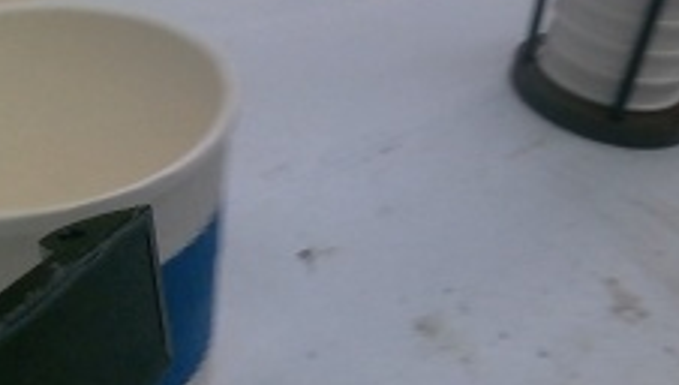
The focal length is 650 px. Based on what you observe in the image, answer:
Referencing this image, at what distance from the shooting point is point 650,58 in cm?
29.4

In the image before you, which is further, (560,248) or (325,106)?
(325,106)

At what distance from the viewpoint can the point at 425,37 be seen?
0.387 m

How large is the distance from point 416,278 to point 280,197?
0.217ft

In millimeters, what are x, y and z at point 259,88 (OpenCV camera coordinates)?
(-38, -50, 328)

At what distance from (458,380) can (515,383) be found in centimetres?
1.8

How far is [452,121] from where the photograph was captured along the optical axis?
316 mm

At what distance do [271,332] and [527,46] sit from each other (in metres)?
0.221

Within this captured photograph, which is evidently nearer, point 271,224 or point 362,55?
point 271,224

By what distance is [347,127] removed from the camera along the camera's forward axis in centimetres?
30.7

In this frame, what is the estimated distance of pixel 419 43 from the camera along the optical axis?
0.381 m

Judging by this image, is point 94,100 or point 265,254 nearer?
point 94,100

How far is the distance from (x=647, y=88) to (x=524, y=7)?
0.156 m

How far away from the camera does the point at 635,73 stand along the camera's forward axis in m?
0.290

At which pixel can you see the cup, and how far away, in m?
[4,148], 0.173 m

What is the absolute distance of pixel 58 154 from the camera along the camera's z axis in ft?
0.589

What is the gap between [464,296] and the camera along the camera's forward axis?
227mm

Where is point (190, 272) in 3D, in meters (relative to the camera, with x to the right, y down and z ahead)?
(-0.033, 0.018, 0.149)
